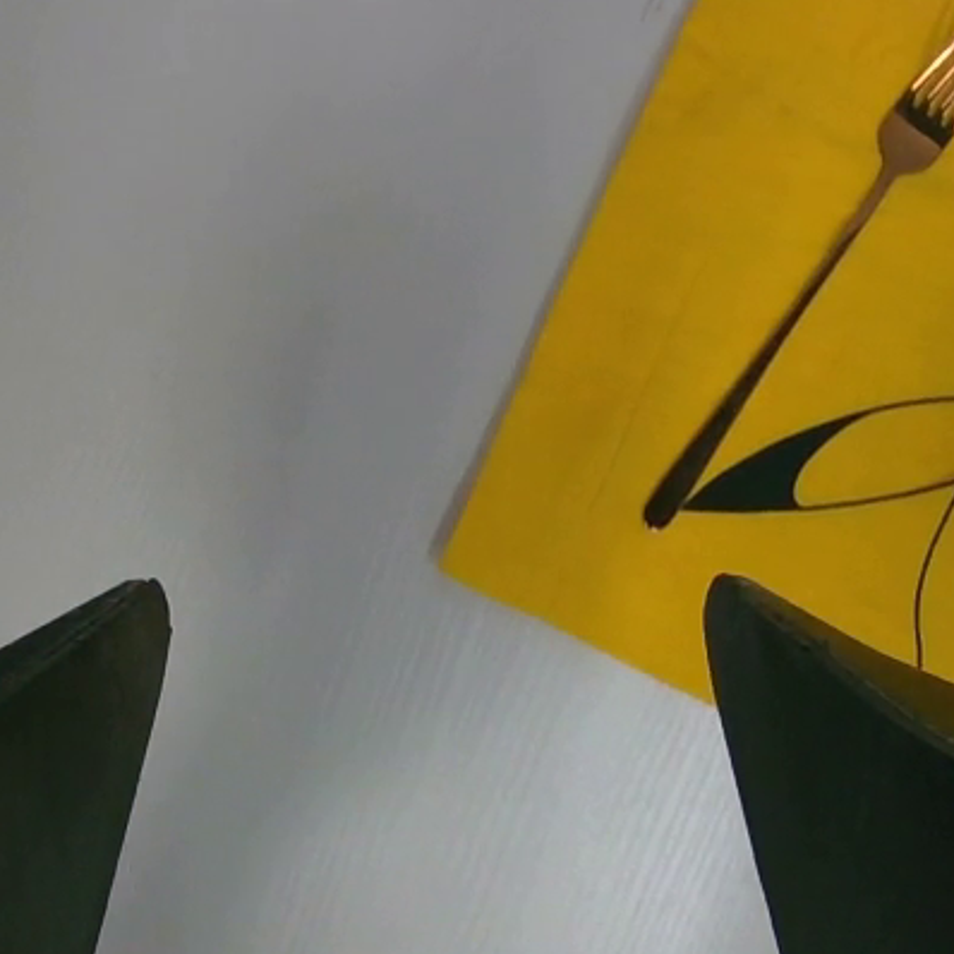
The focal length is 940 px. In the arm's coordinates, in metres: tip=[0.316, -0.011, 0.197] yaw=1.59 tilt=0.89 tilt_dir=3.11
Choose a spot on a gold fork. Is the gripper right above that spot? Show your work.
Gold fork: pixel (835, 269)
Where the gripper would land: (408, 548)
Gap right in the image ~ 0.151 m
Gap up in the image ~ 0.099 m
Image right, in the arm's axes = (cos(yaw), sin(yaw)) = (cos(1.59), sin(1.59)) = (-0.019, 1.000)
Image up, in the arm's axes = (-sin(yaw), cos(yaw)) = (-1.000, -0.019)
Move = gap right * image right + gap up * image up = 0.151 * (-0.019, 1.000) + 0.099 * (-1.000, -0.019) = (-0.102, 0.149) m
Goal = tip + move = (0.316, -0.011) + (-0.102, 0.149) = (0.214, 0.138) m
Distance to move = sqrt((-0.102)**2 + 0.149**2) = 0.181 m
Lined up (within 0.02 m)? 0.181 >= 0.02, so no
